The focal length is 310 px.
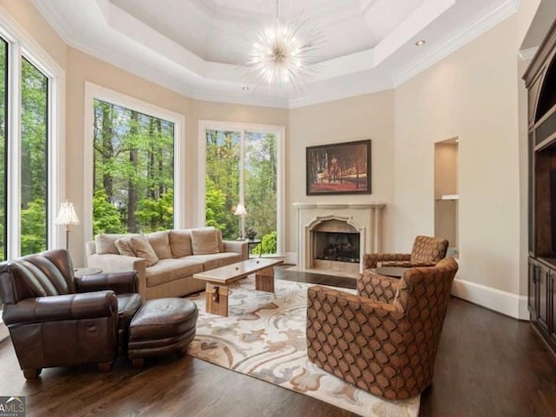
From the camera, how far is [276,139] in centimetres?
729

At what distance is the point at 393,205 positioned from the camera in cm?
603

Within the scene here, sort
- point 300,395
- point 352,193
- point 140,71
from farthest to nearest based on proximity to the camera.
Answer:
point 352,193 → point 140,71 → point 300,395

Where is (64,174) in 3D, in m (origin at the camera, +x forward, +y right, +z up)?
(4.29, -2.93, 0.47)

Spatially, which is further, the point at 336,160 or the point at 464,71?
the point at 336,160

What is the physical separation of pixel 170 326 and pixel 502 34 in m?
5.02

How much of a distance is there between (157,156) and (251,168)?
2070 millimetres

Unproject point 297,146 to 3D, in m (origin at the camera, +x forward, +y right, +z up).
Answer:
(7.15, 0.45, 1.41)

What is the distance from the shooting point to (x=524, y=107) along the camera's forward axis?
145 inches

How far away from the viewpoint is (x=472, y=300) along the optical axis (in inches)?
171

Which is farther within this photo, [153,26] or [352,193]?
[352,193]

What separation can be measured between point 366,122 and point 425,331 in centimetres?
497

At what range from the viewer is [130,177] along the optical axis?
17.9 feet

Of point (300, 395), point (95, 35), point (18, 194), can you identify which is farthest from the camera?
point (95, 35)

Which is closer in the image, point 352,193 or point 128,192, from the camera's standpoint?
point 128,192

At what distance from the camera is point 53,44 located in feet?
13.1

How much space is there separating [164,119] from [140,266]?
325cm

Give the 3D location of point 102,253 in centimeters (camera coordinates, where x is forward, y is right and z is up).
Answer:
(421, -237, -61)

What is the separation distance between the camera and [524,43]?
3543 millimetres

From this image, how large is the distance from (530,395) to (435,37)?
4.53m

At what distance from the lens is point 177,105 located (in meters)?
6.21

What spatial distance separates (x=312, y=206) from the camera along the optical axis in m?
6.63

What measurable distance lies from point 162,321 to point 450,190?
15.6ft
